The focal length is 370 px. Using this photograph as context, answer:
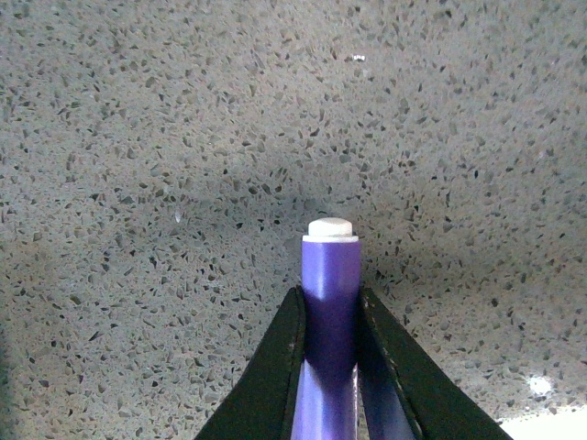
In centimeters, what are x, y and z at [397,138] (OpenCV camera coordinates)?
(3.0, -2.5, 10.7)

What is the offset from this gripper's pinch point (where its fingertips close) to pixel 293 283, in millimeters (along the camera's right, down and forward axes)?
(-9, -4, 8)

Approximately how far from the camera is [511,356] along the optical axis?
0.109 m

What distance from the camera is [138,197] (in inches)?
4.42

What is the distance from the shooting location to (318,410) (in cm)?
9.2

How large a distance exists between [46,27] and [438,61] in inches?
4.66

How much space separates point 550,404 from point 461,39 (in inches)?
4.34

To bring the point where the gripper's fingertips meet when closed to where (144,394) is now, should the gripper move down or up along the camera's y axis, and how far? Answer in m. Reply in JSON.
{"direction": "down", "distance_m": 0.032}

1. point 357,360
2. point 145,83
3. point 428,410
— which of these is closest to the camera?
point 428,410

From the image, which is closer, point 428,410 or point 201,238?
point 428,410

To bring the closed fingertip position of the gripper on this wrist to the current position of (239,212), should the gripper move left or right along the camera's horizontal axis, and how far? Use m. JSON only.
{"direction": "left", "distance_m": 0.025}

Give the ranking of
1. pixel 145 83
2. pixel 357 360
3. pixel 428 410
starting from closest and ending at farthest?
pixel 428 410 → pixel 357 360 → pixel 145 83

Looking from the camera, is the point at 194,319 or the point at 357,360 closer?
the point at 357,360

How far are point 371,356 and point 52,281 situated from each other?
100 millimetres

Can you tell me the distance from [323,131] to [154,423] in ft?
0.344

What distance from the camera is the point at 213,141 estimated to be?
10.9cm

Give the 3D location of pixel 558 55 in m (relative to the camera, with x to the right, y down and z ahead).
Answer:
(0.075, -0.048, 0.102)

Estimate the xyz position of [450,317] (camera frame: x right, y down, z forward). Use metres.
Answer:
(0.047, 0.028, 0.109)

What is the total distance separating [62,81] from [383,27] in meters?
0.098

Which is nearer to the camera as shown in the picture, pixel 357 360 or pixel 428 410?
pixel 428 410

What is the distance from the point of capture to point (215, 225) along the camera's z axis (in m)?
0.111

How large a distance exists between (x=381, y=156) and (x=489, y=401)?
0.080 metres

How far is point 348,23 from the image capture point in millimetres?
105

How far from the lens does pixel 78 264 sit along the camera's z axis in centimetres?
11.4

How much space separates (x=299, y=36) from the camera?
4.17 inches

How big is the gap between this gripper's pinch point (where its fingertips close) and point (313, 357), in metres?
0.016

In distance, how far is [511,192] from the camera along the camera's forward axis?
10.7 centimetres
